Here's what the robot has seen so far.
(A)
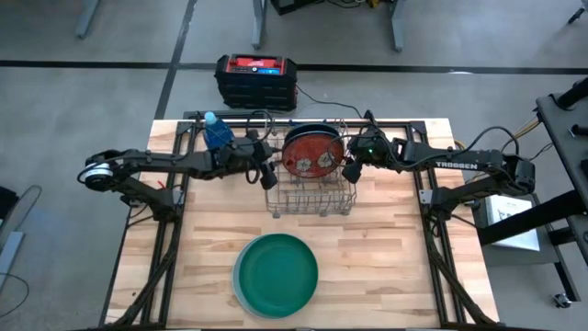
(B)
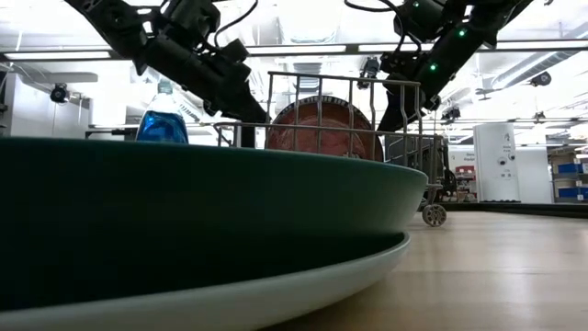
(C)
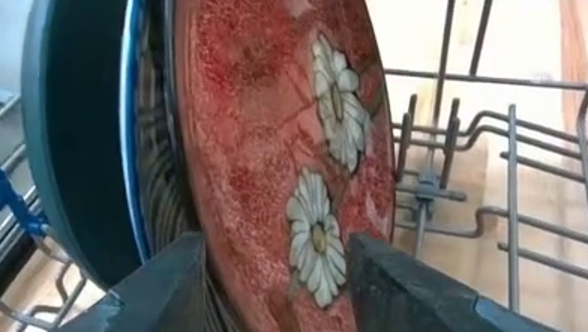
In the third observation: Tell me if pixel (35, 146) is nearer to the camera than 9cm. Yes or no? No.
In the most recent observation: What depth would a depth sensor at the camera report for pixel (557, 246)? 29.0cm.
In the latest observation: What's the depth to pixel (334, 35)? 25.8cm.
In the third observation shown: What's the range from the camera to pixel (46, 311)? 27.6cm.
